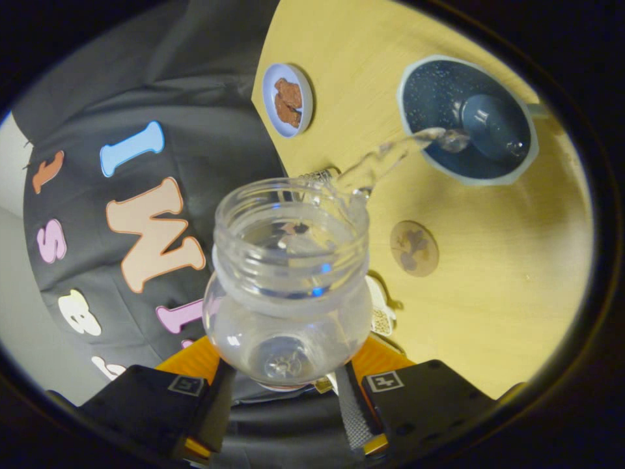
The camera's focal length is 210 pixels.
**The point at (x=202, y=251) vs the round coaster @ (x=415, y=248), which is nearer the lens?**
Closer: the round coaster @ (x=415, y=248)

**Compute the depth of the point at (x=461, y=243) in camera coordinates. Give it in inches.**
The camera is 7.5 inches from the point at (x=461, y=243).

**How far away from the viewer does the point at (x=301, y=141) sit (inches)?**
Roughly 16.2 inches.

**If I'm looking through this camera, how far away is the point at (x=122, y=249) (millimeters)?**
About 494 millimeters.

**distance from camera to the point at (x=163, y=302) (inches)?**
Close to 20.9 inches.

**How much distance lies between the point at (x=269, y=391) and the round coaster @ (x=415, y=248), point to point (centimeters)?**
Approximately 82.6 centimeters.

